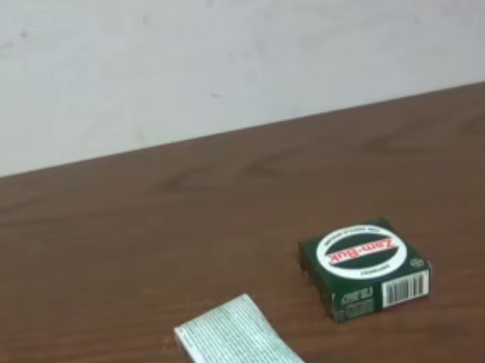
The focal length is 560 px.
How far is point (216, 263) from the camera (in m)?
0.41
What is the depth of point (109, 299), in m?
0.40
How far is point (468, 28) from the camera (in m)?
0.56
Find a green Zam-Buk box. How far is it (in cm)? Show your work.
Pixel: (370, 271)
Endpoints: (316, 283), (416, 251)
Size in the image = sqrt((416 - 316)**2 + (283 - 251)**2) = 105 px
Real size ~ 6.5 cm
Depth = focal length * real size / size in the image = 560 * 6.5 / 105 = 34.7 cm
